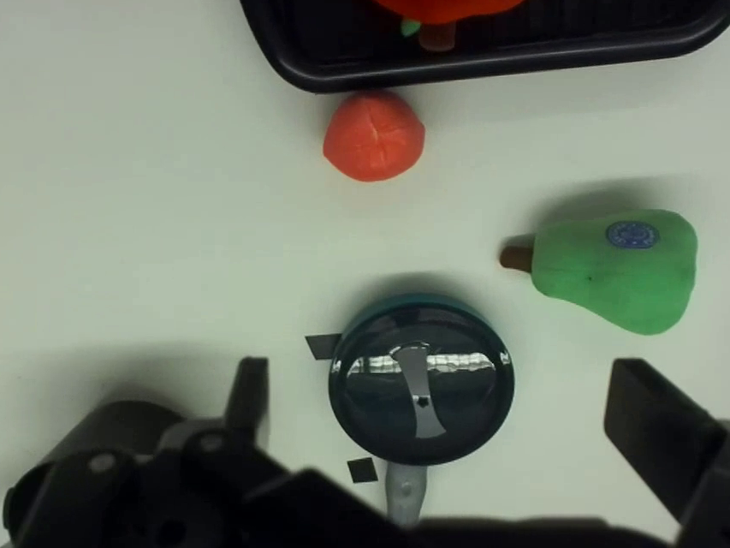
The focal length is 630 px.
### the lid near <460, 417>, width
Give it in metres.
Somewhere near 0.114 metres.

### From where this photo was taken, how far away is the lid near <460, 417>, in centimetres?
Somewhere near 38.6 centimetres.

